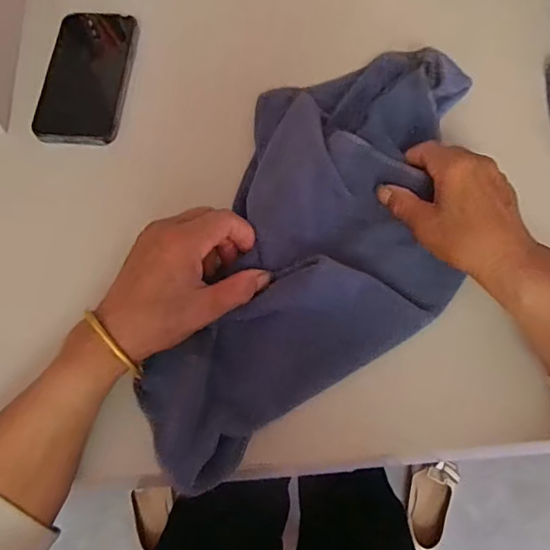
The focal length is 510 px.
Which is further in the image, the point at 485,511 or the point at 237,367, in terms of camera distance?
the point at 485,511

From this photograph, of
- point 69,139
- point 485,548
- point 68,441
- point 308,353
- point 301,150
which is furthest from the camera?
point 485,548

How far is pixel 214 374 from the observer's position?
331 millimetres

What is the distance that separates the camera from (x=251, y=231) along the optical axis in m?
0.368

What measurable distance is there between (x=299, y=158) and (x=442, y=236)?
0.126m

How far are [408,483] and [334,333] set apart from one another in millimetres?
774

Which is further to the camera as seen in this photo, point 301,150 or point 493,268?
point 301,150

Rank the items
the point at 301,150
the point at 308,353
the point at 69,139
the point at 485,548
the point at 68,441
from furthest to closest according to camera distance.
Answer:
the point at 485,548, the point at 69,139, the point at 301,150, the point at 308,353, the point at 68,441

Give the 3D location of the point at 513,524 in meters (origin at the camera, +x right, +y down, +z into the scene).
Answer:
(0.473, 0.495, 0.984)

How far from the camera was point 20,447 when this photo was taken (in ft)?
0.981

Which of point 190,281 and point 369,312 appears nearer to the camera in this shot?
point 190,281

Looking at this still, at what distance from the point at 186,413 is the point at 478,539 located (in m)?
0.919

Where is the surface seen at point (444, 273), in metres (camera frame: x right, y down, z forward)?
(0.130, -0.001, 0.392)

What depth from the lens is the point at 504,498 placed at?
3.275ft

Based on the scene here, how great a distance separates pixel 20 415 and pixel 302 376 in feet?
0.604

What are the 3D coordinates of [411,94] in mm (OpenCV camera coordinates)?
(117, -154, 446)

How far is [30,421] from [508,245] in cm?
31.8

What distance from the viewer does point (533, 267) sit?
31.9 cm

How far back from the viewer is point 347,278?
0.367 metres

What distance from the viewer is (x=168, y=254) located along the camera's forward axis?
1.051ft

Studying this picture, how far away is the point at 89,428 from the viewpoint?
0.321 metres

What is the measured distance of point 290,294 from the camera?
1.179 feet

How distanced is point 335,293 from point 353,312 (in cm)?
2.0
